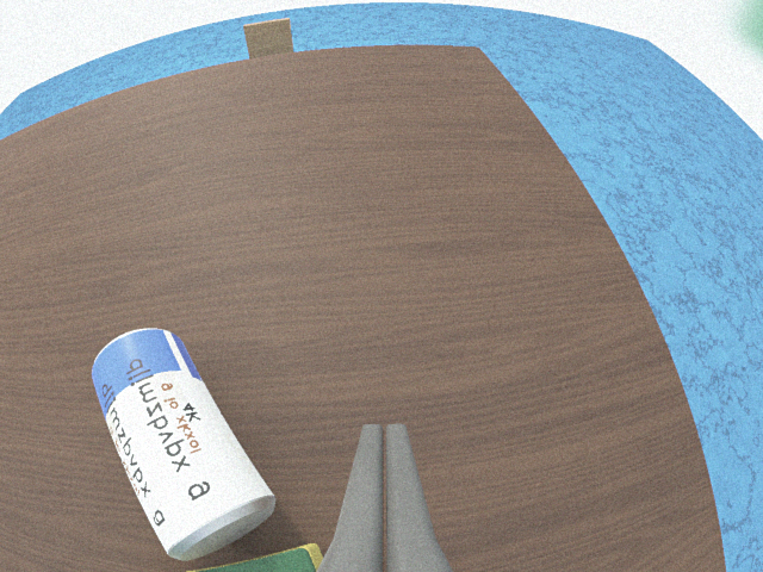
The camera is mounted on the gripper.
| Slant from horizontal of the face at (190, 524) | 3 deg |
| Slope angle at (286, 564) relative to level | 0 deg |
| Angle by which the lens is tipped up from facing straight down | 34 deg |
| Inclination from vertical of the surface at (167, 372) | 46 deg |
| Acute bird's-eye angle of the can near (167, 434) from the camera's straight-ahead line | 40 deg |
